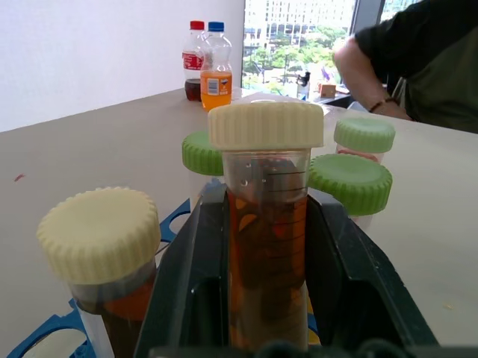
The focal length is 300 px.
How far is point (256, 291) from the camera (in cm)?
8.5
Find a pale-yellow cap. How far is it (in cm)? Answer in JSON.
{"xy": [100, 234], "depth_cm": 9.3}
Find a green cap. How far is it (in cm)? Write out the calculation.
Position in the image: (362, 134)
Edges: (334, 132), (393, 137)
Apparent size = sqrt((393 - 334)^2 + (137 - 132)^2) = 59 px
Actual size: about 4.0 cm
Distance from the camera = focal length * actual size / apparent size = 300 * 4.0 / 59 = 20.3 cm
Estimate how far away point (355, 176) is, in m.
0.145
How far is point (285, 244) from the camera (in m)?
0.080
